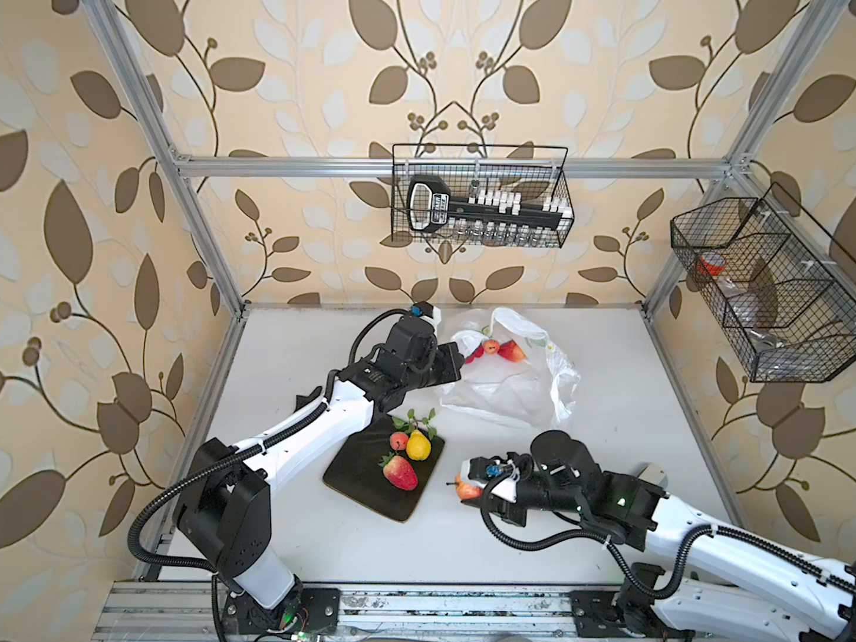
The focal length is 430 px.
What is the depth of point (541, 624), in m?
0.742
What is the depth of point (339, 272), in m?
1.182
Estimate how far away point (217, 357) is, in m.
1.183
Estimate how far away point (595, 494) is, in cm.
58.0
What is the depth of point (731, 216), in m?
0.954
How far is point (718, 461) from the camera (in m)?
0.986
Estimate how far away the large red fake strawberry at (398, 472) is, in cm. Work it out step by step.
Actual size ≈ 9.4 cm
Endpoints: (382, 455), (415, 488)
Apparent size = √((415 - 382)² + (488 - 455)²) = 47 px
Distance = focal length × actual size / apparent size = 430 × 9.4 / 47 = 86.0 cm
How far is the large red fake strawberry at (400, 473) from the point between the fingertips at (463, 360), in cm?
26.0
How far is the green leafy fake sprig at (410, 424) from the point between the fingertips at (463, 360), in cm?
22.6
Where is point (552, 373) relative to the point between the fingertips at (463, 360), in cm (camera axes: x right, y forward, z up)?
15.3, -5.1, -2.2
